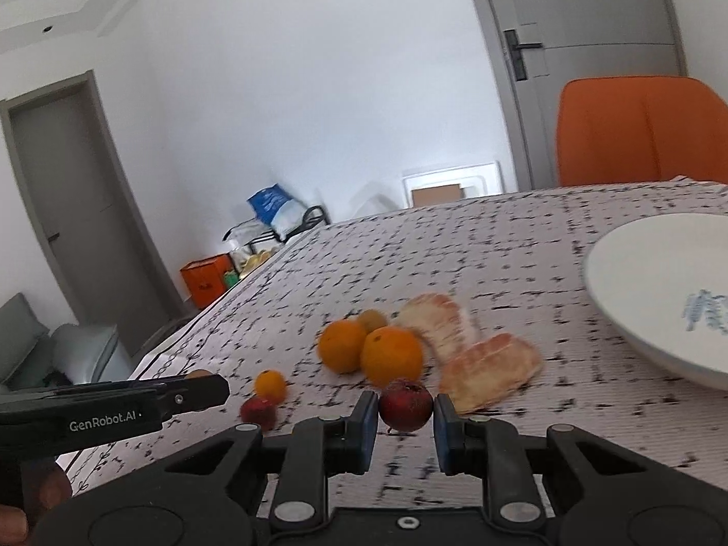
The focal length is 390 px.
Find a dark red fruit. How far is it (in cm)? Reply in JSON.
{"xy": [405, 405], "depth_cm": 12.8}
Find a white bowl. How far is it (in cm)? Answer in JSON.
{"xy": [655, 279], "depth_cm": 25.0}
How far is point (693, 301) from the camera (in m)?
0.221
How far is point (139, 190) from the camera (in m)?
2.228
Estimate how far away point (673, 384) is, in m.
0.178
